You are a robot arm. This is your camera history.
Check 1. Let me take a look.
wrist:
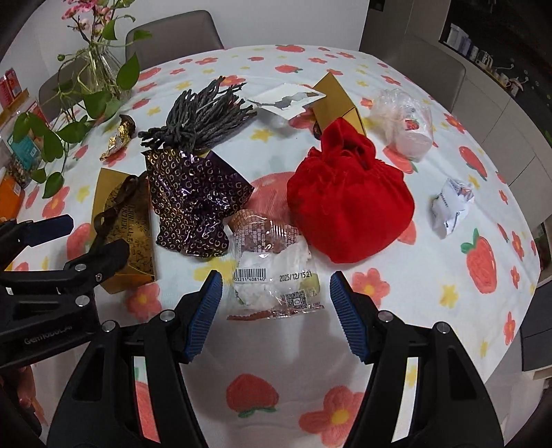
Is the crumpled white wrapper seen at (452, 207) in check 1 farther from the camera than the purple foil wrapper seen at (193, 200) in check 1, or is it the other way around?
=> The crumpled white wrapper.
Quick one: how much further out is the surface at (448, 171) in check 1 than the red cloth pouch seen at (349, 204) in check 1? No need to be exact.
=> Approx. 109 mm.
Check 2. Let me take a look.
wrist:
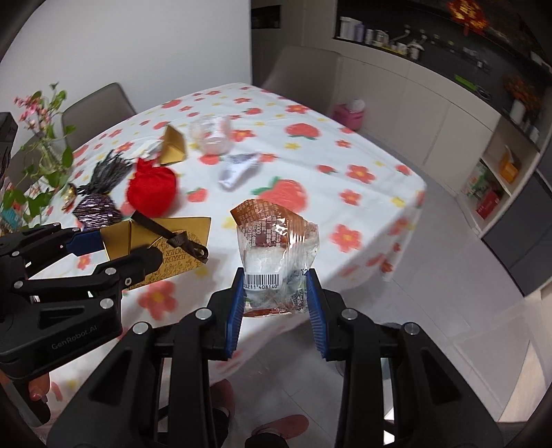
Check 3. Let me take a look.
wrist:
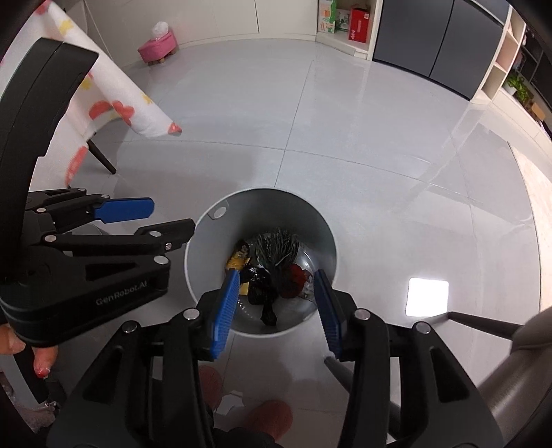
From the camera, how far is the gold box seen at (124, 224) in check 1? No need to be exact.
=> Approx. 126 mm.
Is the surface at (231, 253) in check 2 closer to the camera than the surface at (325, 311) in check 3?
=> No.
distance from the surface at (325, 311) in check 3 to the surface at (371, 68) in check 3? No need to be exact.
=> Approx. 1397 mm.
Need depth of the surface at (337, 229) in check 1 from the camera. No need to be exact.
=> Approx. 114 mm.
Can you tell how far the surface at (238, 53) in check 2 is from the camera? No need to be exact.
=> Approx. 1030 mm.
